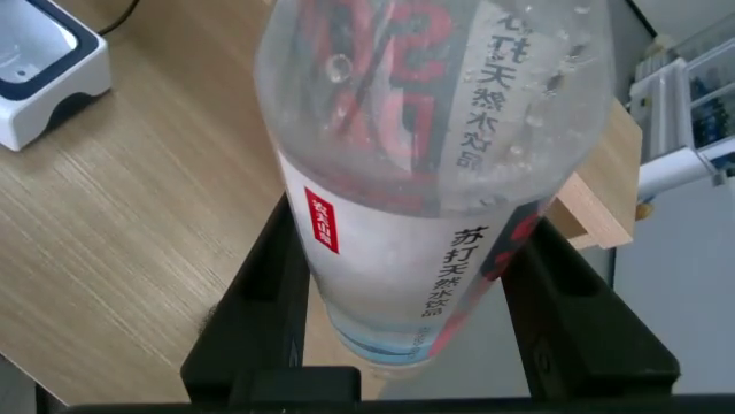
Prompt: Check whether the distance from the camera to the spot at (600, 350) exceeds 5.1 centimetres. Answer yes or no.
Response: yes

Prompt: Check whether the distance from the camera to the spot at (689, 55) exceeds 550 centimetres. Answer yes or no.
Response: no

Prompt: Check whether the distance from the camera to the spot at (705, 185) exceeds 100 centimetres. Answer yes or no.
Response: yes

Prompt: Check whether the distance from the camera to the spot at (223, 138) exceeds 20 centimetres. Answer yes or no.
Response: yes

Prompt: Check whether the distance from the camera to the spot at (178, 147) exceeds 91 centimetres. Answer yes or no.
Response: no

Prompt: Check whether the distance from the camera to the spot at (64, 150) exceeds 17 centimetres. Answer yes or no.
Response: yes

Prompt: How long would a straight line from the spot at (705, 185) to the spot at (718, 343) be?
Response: 94.1 centimetres

